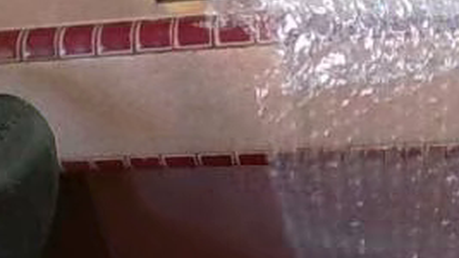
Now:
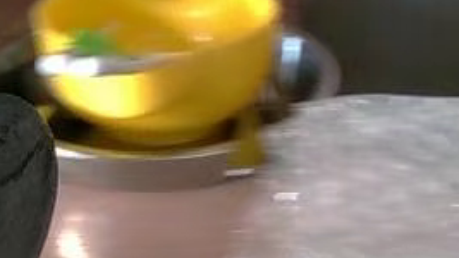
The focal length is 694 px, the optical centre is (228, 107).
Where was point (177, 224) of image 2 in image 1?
out of view
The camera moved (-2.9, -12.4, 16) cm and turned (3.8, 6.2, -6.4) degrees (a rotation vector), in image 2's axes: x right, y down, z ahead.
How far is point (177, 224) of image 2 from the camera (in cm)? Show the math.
In image 1: out of view, so can't triangulate
Estimated depth: about 26.4 cm
